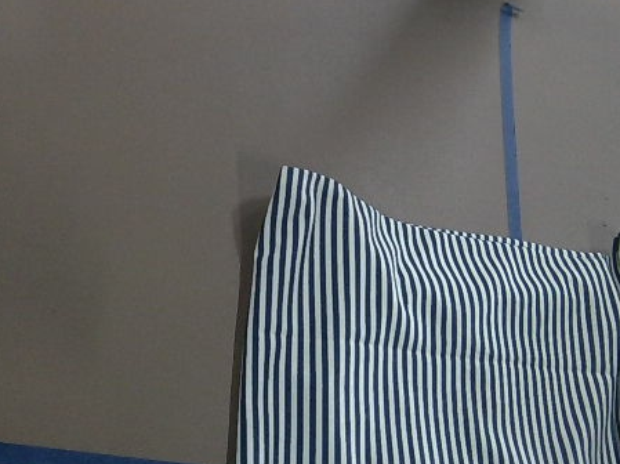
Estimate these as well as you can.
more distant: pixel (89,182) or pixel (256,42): pixel (256,42)
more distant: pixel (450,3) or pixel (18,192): pixel (450,3)
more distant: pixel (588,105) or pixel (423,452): pixel (588,105)
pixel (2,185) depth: 11.9 inches
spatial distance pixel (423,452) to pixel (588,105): 11.5 inches
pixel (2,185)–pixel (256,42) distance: 6.8 inches
